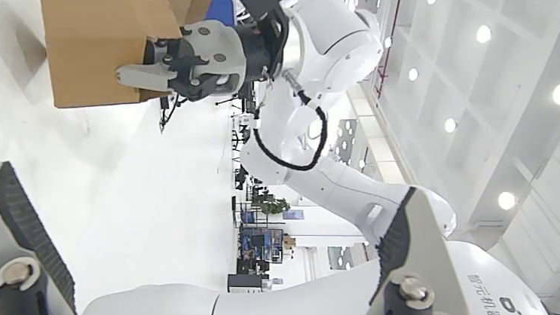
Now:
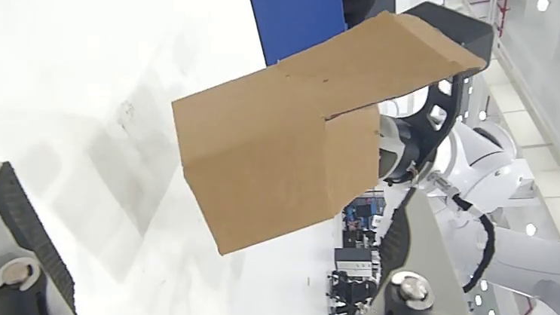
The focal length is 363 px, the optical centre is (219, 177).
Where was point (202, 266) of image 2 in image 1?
[63, 139]
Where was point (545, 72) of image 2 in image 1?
[411, 130]
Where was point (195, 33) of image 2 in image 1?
out of view
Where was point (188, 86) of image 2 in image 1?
out of view
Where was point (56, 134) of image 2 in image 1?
out of view
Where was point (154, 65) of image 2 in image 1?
out of view
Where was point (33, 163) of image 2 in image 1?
out of view
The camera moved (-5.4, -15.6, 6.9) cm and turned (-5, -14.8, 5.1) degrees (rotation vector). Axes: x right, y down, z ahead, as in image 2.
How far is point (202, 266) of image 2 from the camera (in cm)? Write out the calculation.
In image 1: (63, 139)
Lens distortion: small
Corrected for the turn = (63, 139) rotated by (5, 14.8, -5.1) degrees = (160, 120)
Parallax in y = 120 - 266 = -146 px
Pixels from centre = 120 - 177 = -57 px
Depth = (focal length * move down - pixels from centre * move ahead) / parallax = (363 * (-15.6) - (-57) * 6.9) / (-146) = (-5662.8 - (-393.3)) / (-146) = -5269.5 / (-146) = 36.1 cm
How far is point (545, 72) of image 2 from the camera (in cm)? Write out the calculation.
In image 1: (411, 130)
Lens distortion: too large to triangulate
Depth by eye: about 553.6 cm
